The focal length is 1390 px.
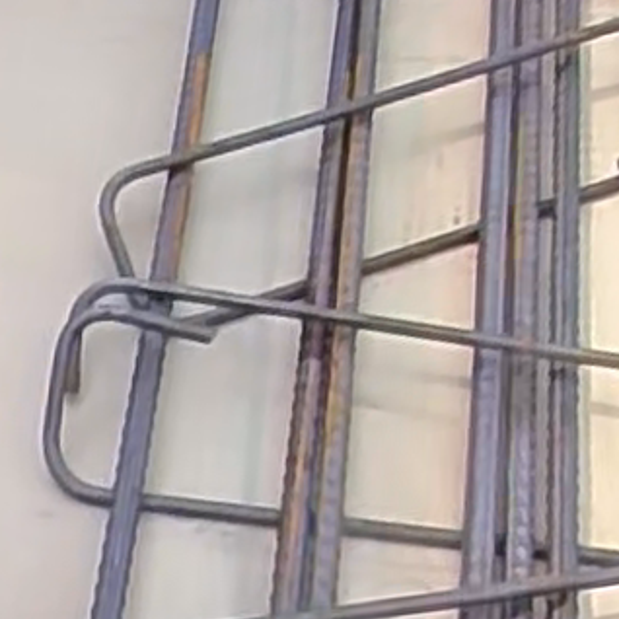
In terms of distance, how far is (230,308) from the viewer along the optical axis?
2.006 feet

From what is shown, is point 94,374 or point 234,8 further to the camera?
point 234,8

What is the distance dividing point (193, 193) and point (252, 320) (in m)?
0.080

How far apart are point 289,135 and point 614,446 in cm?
20.6

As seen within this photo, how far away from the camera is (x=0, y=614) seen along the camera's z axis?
524 mm

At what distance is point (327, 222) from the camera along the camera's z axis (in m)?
0.649

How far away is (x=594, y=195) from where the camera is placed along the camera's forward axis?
2.289ft

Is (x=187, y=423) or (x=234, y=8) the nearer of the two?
(x=187, y=423)

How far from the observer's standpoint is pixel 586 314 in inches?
25.66

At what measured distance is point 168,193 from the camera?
2.130ft

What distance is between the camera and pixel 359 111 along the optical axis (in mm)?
668

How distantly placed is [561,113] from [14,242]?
0.924 ft

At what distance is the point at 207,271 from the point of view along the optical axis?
2.112 feet

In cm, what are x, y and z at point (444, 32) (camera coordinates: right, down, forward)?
(7.2, -15.0, 76.3)

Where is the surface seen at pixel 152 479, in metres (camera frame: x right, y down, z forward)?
(-0.065, 0.071, 0.574)

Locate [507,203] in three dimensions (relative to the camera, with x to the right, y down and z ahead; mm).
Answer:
(92, -50, 669)

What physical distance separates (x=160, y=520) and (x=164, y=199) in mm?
163

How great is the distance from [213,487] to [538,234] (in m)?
0.204

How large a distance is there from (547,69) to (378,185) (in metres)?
0.120

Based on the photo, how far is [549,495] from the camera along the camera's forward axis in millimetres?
574
